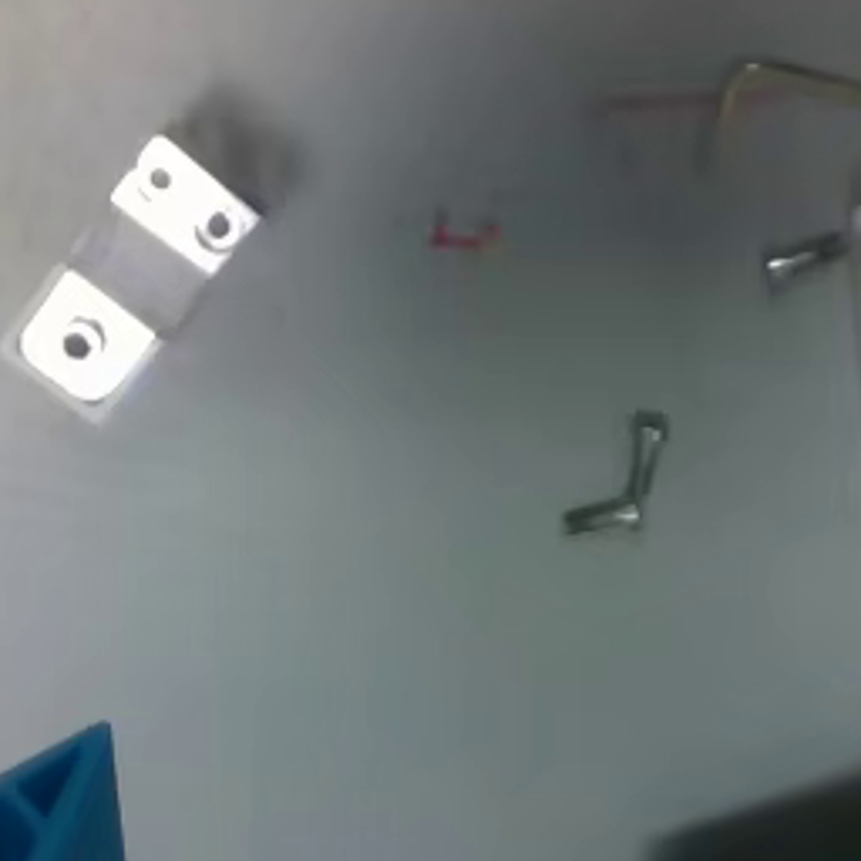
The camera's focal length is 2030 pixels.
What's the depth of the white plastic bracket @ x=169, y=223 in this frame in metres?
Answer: 0.338
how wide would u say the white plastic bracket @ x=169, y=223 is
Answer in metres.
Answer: 0.022
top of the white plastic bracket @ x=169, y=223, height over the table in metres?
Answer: 0.030
